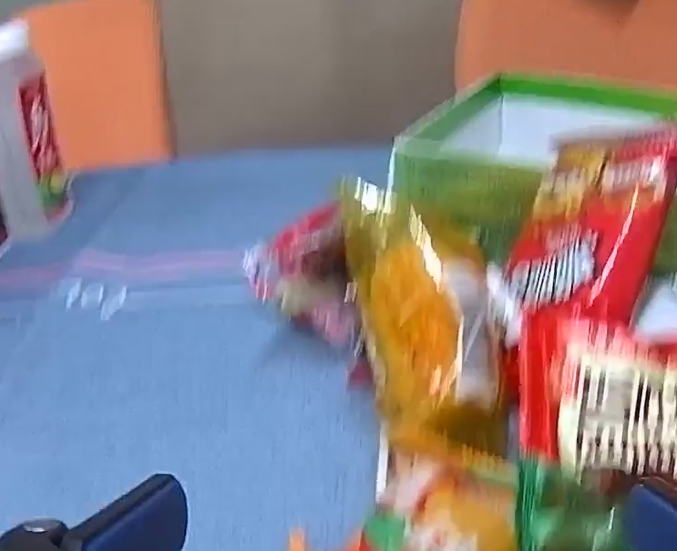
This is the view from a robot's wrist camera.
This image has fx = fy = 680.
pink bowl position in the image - Pink bowl not found.
the surface at x=374, y=354 distance from viewpoint - 0.246 meters.
sensor-to-white bottle distance - 0.441 meters.
depth of the green packet - 0.172 meters.
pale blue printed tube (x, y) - No pale blue printed tube in this image.
